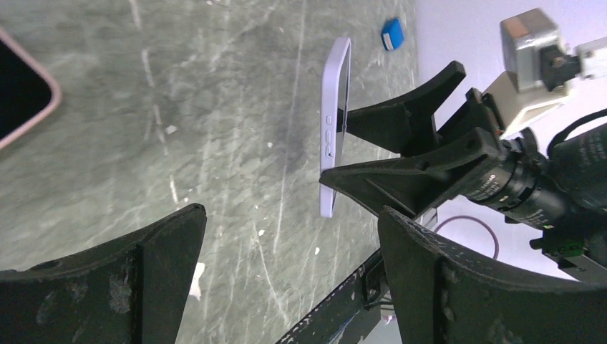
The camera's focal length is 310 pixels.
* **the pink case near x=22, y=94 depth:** 7 in.
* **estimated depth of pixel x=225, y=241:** 12 in.
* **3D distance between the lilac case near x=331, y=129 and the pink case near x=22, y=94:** 7 in.
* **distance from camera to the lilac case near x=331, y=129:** 9 in.
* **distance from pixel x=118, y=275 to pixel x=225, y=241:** 9 in.
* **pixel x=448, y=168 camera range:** 8 in.
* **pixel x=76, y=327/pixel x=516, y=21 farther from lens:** Pixel x=516, y=21.
